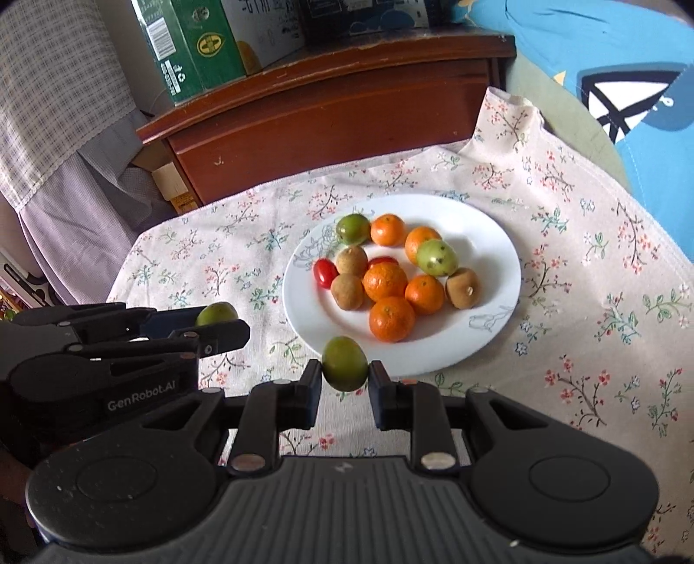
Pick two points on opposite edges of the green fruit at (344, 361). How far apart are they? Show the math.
Real size ≈ 2.6 cm
Opposite edges: (344, 336), (344, 391)
Size in the image = 391 − 336 = 55 px
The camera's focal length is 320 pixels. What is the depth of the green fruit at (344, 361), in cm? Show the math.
Distance = focal length × real size / size in the image = 320 × 2.6 / 55 = 15.1 cm
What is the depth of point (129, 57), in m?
0.50
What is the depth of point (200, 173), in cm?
40.9
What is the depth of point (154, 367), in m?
0.11
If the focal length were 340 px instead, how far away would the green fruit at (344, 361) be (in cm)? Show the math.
Distance = focal length × real size / size in the image = 340 × 2.6 / 55 = 16.1 cm
